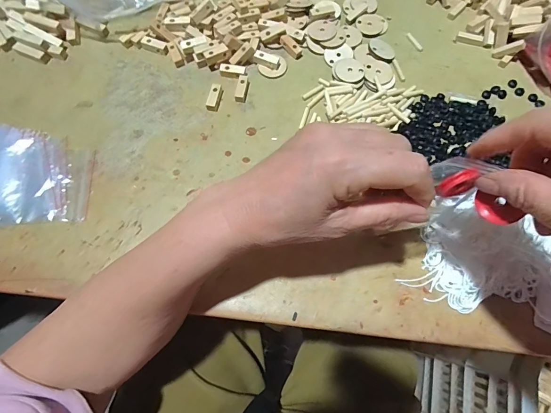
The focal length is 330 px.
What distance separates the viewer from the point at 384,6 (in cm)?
42.7

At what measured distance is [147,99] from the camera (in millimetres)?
377

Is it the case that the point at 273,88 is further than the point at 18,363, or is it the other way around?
the point at 273,88

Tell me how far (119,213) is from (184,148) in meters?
0.095

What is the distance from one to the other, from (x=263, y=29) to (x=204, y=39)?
0.236 feet

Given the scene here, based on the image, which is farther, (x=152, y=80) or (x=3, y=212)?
(x=152, y=80)

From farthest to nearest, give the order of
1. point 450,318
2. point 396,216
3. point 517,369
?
point 517,369, point 450,318, point 396,216

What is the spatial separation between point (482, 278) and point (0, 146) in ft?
1.632

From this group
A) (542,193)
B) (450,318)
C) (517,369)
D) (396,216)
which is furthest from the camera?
(517,369)

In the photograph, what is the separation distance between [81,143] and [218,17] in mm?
218

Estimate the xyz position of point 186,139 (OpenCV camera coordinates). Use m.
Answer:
(-0.098, -0.074, 0.360)

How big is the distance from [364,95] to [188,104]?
201mm

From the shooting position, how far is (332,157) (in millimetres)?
179

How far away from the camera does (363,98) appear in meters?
0.369

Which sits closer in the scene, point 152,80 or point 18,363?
point 18,363

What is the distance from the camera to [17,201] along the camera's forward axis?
0.332 meters

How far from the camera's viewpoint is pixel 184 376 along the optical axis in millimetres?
377

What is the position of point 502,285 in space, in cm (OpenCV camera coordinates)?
(20.3, 7.1, 29.3)

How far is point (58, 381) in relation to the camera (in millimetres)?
242

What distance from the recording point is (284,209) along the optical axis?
0.192 metres

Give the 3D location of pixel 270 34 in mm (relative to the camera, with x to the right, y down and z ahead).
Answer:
(-6, -206, 390)

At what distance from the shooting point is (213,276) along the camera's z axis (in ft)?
0.987

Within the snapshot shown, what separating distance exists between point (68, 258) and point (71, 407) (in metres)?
0.130
